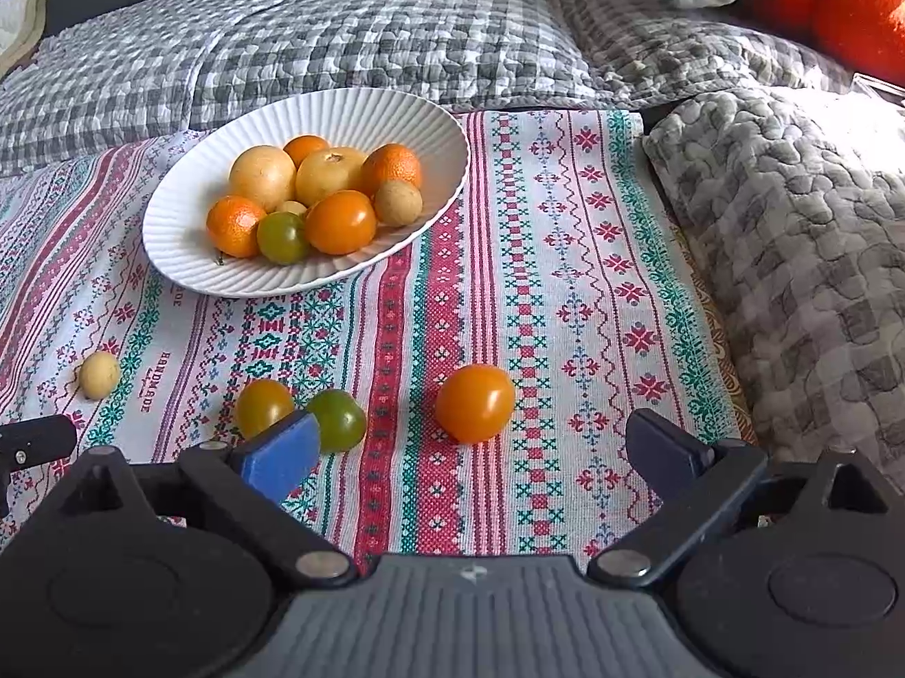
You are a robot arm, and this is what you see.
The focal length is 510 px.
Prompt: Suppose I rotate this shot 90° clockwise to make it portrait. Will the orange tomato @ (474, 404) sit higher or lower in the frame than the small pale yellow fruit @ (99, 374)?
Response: Lower

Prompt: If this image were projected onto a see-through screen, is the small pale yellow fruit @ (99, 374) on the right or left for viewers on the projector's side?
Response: Left

